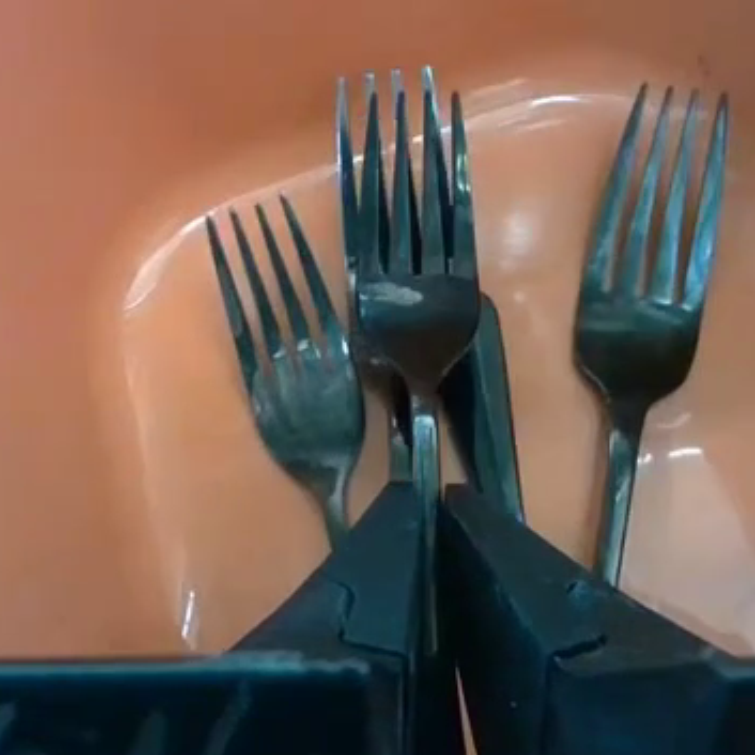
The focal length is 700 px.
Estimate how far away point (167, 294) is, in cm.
15.8
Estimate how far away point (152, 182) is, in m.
0.153
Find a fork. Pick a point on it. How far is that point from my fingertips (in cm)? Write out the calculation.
Where the fingertips would meet: at (431, 512), depth: about 11.0 cm
Fork: at (640, 311), depth: about 14.4 cm
Forward = object depth - fingertip depth = 14.4 - 11.0 = 3.4 cm
Right of the fingertips: about 4.7 cm
Down from the fingertips: about -3.6 cm
Total distance = sqrt(forward^2 + right^2 + down^2) = sqrt(3.4^2 + 4.7^2 + (-3.6)^2) = 6.8 cm
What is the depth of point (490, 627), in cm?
7.4
